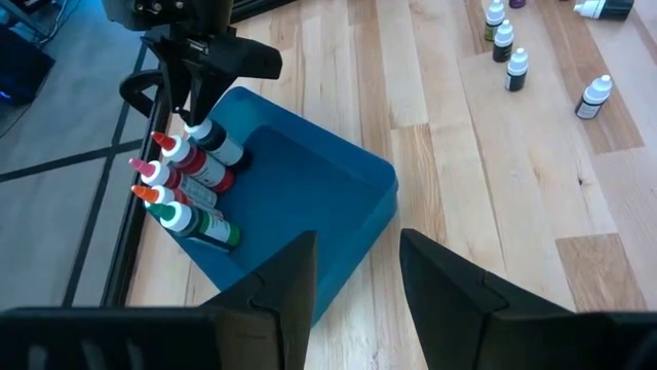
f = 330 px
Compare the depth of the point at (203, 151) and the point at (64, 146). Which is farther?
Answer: the point at (64, 146)
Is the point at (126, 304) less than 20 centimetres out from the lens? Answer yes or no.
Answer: no
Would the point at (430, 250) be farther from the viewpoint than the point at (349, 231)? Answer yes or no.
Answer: no
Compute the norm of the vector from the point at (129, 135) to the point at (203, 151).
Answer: around 194 centimetres
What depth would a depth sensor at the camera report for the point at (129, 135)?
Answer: around 198 centimetres
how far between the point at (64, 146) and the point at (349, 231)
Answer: around 260 centimetres
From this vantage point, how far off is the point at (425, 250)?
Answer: around 9 centimetres
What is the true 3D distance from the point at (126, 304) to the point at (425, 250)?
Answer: around 46 centimetres
